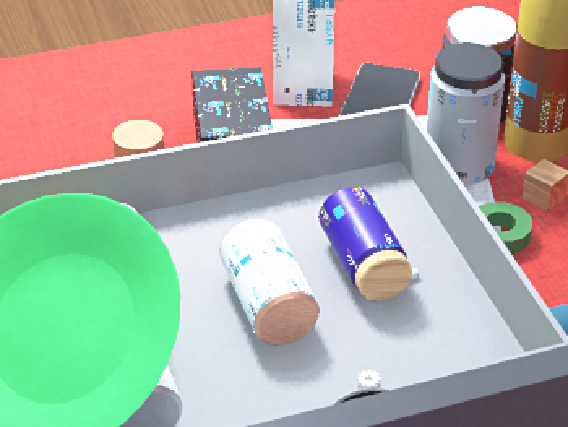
### Find the depth of the cube at <546, 184>.
158 cm

### For the can at <268, 281> and the point at <542, 142>, which is farther from the camera?
The point at <542, 142>

### Give me the range from the camera to the bottle at <550, 46>.
157 cm

### How far into the scene is the box at <304, 15>, counting from the camera?
167 cm

### I need to know: is the point at <195, 258> over 68 cm from the camera? True or false?
True

